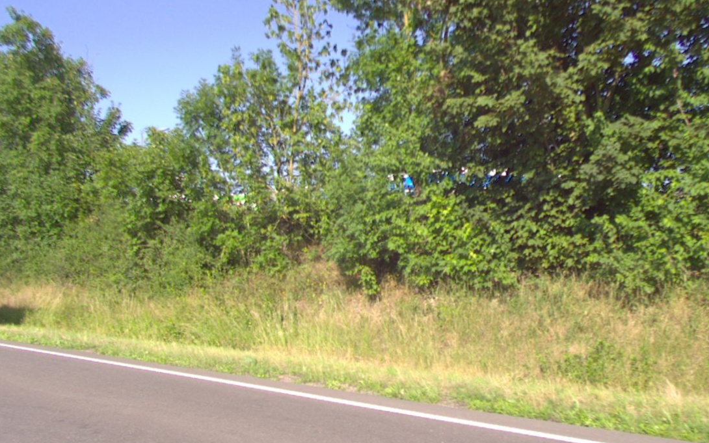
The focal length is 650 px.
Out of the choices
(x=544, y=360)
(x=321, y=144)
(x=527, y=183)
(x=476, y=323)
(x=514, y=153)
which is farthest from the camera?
(x=321, y=144)

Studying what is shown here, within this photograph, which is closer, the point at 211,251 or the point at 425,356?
the point at 425,356

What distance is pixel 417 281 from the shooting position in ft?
40.7

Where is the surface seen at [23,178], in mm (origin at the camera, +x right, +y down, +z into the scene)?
(-12417, -1545, 24686)

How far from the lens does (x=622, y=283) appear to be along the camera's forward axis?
32.7 feet

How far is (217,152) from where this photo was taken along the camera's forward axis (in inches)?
685

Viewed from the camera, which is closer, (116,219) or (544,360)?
(544,360)

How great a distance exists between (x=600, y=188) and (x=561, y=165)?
3.69ft

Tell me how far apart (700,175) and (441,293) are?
16.2 ft

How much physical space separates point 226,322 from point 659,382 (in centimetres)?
904

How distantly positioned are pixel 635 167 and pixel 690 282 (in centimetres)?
185

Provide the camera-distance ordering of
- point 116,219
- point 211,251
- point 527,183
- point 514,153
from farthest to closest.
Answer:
point 116,219, point 211,251, point 527,183, point 514,153

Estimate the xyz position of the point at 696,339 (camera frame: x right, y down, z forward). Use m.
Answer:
(4.65, 1.56, 8.66)

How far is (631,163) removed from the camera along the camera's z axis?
9791 millimetres

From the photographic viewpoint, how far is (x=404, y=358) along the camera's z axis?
34.2ft

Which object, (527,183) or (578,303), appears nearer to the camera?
(578,303)

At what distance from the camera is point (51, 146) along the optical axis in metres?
25.7

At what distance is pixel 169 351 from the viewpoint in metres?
12.1

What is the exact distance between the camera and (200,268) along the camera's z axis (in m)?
17.4

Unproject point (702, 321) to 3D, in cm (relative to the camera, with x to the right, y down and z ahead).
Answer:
(473, 133, 868)

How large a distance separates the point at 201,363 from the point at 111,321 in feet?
25.5

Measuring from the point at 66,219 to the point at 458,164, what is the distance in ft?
54.2

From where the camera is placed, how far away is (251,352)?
40.6ft
